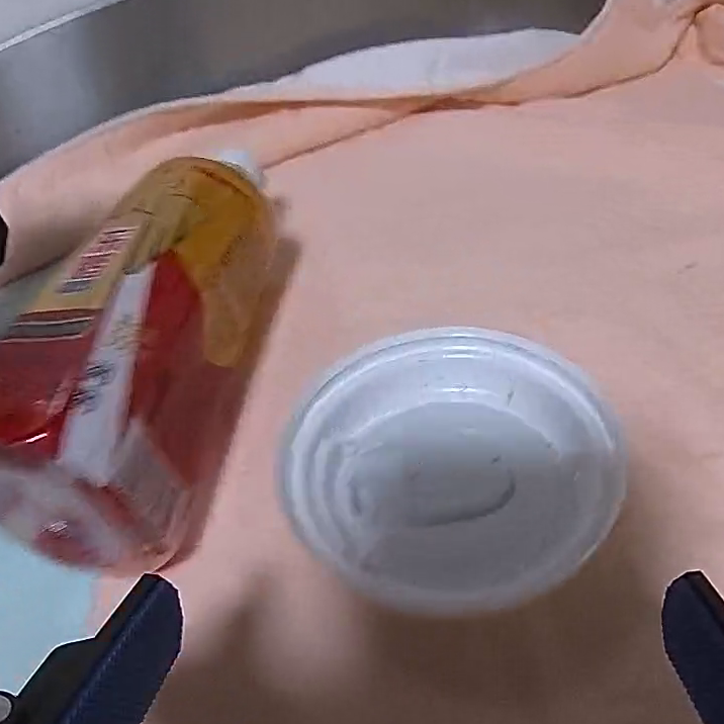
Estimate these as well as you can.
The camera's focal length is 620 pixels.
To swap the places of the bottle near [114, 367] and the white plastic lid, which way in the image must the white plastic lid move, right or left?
left
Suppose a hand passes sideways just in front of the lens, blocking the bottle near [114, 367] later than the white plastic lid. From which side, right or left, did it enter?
right
